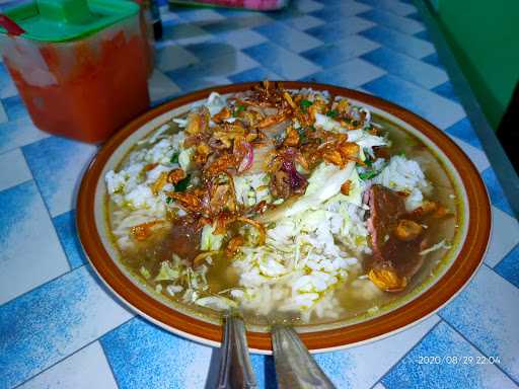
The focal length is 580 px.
### quick check: the orange liquid in jar or the brown meat chunk near <388, 241> closer to cam?
The brown meat chunk

### I'd like the distance from the camera to the bowl of soup.
12.0 inches

### What is the depth value of pixel <64, 105>?
16.6 inches

### Work out how far pixel <518, 222> is from the camera's viewpoint.
14.8 inches

### Checking: how far is pixel <440, 275> from my camera right now?
10.7 inches

